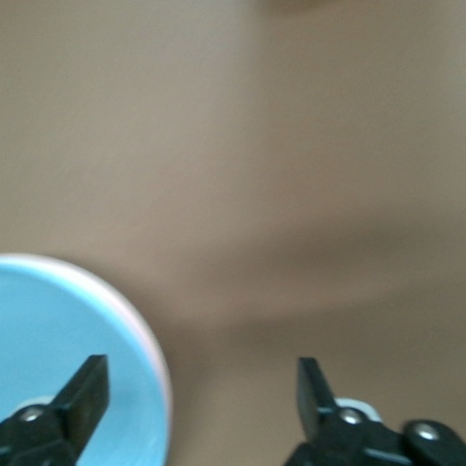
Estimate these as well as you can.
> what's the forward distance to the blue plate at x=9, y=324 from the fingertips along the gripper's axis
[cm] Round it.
9 centimetres
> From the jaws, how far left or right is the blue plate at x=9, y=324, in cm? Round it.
14 centimetres left
